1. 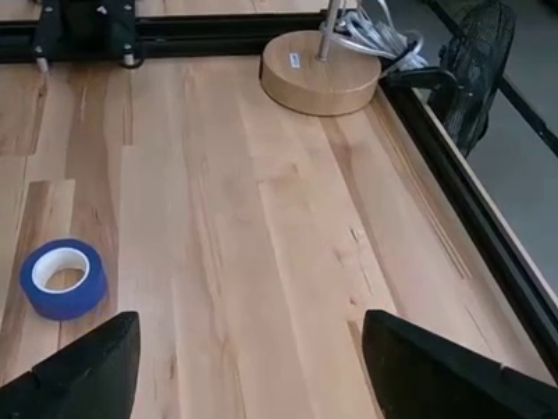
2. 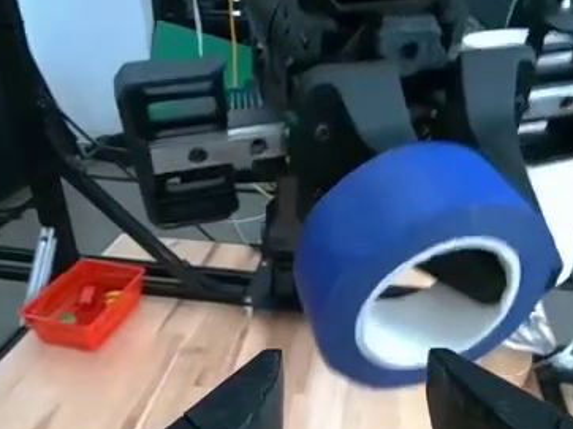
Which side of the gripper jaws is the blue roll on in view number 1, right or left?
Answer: left
